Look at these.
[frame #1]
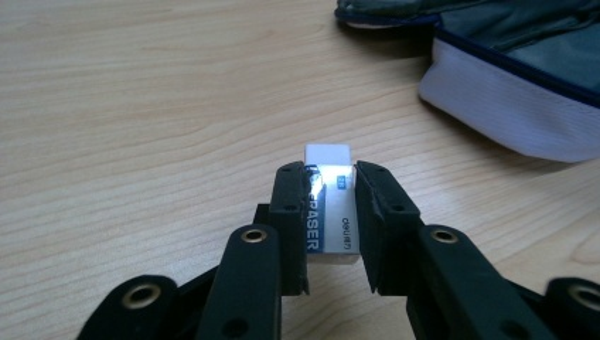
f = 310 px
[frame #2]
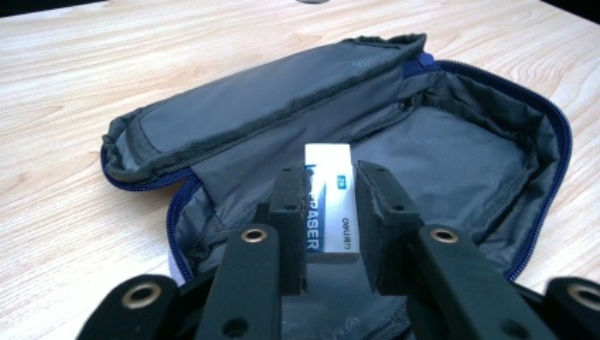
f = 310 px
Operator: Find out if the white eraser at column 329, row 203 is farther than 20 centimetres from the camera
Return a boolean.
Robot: false
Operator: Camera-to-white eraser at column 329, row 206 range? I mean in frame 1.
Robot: 10.6 centimetres
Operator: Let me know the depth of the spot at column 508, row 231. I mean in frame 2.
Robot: 14.3 centimetres
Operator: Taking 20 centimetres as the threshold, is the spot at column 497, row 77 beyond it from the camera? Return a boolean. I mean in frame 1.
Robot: false
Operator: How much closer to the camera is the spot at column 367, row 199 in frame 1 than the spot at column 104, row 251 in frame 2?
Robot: 7.1 centimetres
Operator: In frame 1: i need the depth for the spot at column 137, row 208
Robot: 14.2 centimetres
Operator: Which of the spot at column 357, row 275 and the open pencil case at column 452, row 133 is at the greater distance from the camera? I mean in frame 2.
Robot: the open pencil case at column 452, row 133
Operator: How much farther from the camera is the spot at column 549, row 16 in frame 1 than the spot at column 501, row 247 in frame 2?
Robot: 9.7 centimetres
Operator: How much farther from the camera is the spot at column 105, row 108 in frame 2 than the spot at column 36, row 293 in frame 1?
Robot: 11.3 centimetres
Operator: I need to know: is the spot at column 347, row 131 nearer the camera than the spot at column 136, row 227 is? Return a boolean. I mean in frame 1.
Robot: false
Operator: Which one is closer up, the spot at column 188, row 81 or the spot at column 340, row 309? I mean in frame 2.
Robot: the spot at column 340, row 309
